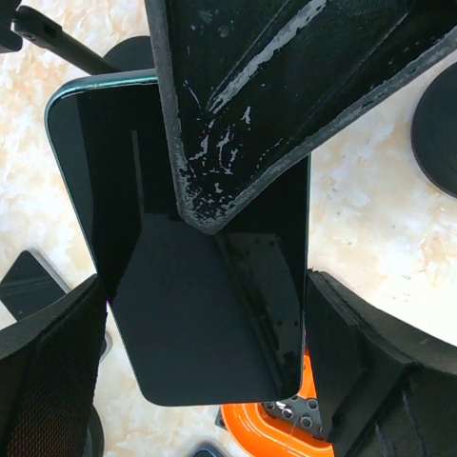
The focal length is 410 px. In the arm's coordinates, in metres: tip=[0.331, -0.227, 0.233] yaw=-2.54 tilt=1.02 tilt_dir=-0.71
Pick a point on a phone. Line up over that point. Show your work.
Phone: at (203, 289)
Going straight down, the gripper lands at: (211, 282)
Gap right in the picture ≈ 0.001 m
Gap up in the picture ≈ -0.003 m
Picture right, in the arm's axes = (cos(yaw), sin(yaw)) = (cos(-2.54), sin(-2.54)) = (-0.824, -0.566)
Picture up, in the arm's axes = (-sin(yaw), cos(yaw)) = (0.566, -0.824)
Move = gap right · picture right + gap up · picture up = 0.001 · (-0.824, -0.566) + (-0.003) · (0.566, -0.824) = (-0.003, 0.002) m
Goal = tip + move = (0.331, -0.227) + (-0.003, 0.002) = (0.328, -0.225) m
Distance to move = √((-0.003)² + 0.002²) = 0.004 m
Already lined up (within 0.02 m)? 0.004 < 0.02, so yes
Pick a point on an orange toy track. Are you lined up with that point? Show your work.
Orange toy track: at (268, 437)
Going straight down, the gripper lands at: (211, 282)
Gap right in the picture ≈ -0.030 m (measured in the arm's xy plane; from this camera angle, the point appears right of the landing spot)
Gap up in the picture ≈ -0.129 m
Picture right, in the arm's axes = (cos(yaw), sin(yaw)) = (cos(-2.54), sin(-2.54)) = (-0.824, -0.566)
Picture up, in the arm's axes = (-sin(yaw), cos(yaw)) = (0.566, -0.824)
Move = gap right · picture right + gap up · picture up = -0.030 · (-0.824, -0.566) + (-0.129) · (0.566, -0.824) = (-0.048, 0.123) m
Goal = tip + move = (0.331, -0.227) + (-0.048, 0.123) = (0.283, -0.104) m
Distance to move = √((-0.048)² + 0.123²) = 0.132 m
Lined up (within 0.02 m)? 0.132 ≥ 0.02, so no
